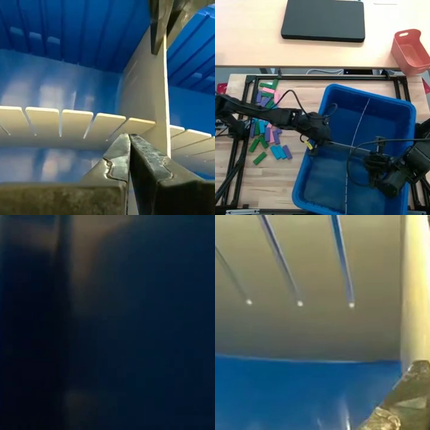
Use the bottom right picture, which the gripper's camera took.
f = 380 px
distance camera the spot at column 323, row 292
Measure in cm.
20.9 cm
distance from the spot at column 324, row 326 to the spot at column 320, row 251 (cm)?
6.9 cm
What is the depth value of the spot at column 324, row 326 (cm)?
24.0 cm
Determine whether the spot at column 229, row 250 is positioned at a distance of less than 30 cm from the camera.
yes
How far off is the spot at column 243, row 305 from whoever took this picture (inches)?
9.1 in
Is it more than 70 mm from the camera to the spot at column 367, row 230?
yes
